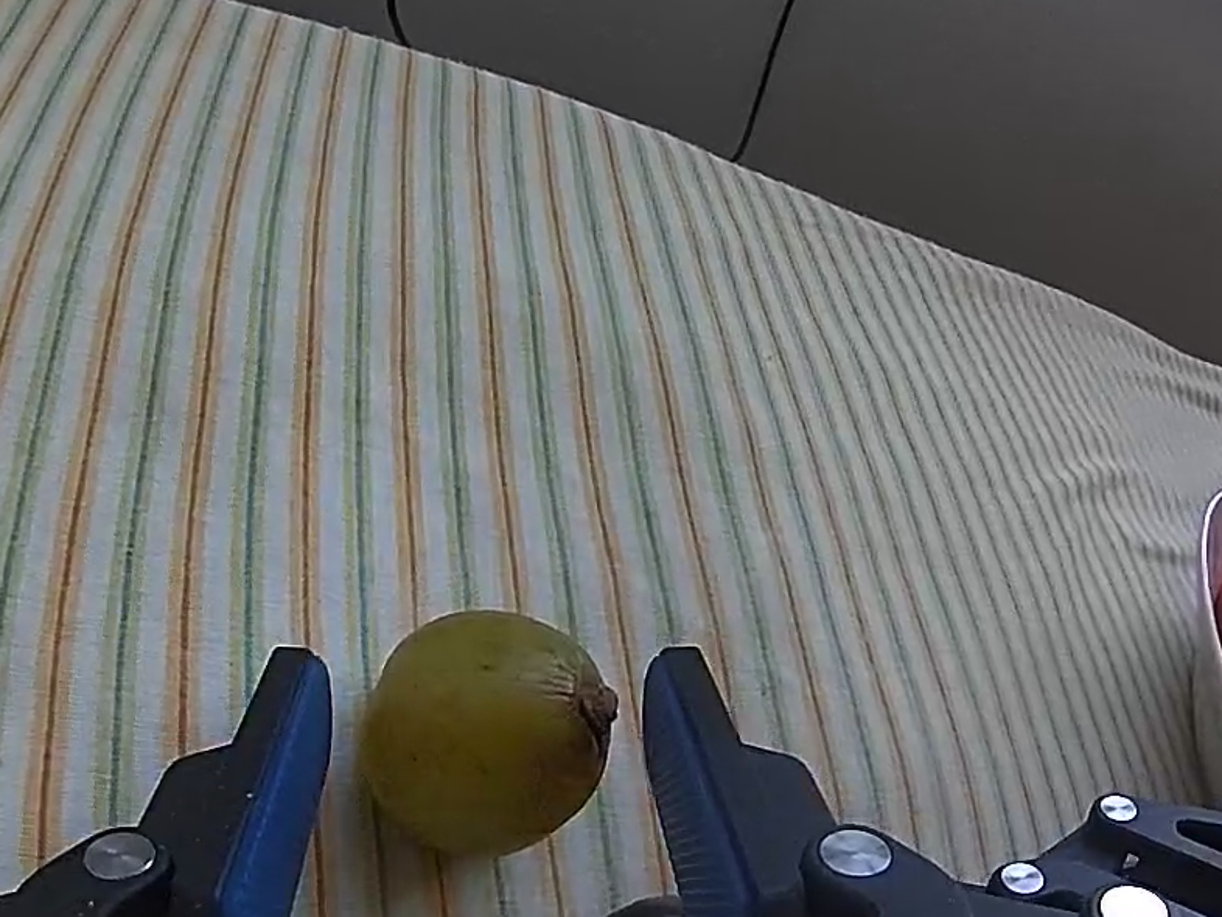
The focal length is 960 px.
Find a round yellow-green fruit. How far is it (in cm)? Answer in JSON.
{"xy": [485, 725], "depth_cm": 11.5}
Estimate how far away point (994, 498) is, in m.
0.23
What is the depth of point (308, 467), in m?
0.16
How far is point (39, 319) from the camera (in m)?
0.15
